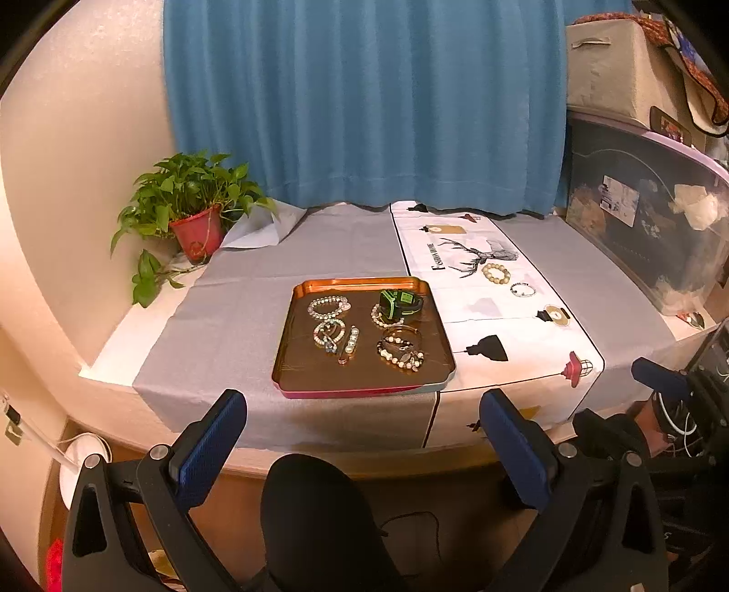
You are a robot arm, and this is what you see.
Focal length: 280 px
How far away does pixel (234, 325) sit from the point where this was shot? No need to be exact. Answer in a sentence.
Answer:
It's about 469 millimeters away.
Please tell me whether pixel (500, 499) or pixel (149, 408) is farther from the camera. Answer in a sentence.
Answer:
That's pixel (500, 499).
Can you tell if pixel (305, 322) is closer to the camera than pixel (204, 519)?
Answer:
yes
